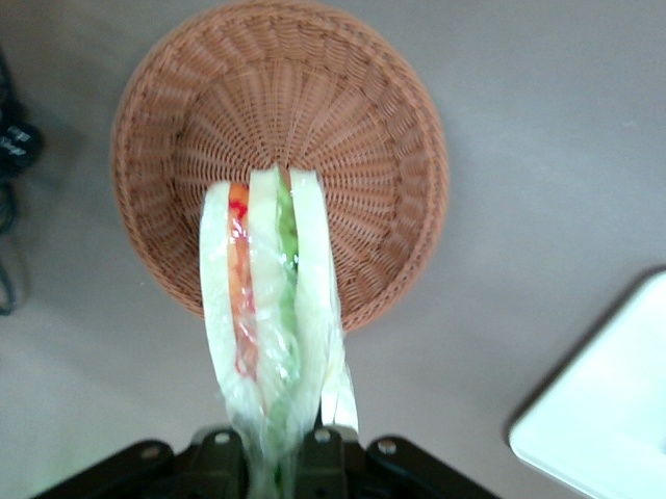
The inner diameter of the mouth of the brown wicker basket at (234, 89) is 26.6 centimeters.
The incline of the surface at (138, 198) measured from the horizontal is 59 degrees.
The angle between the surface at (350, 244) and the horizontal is 5 degrees.
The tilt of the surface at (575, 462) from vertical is 88 degrees.
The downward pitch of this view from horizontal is 73 degrees.
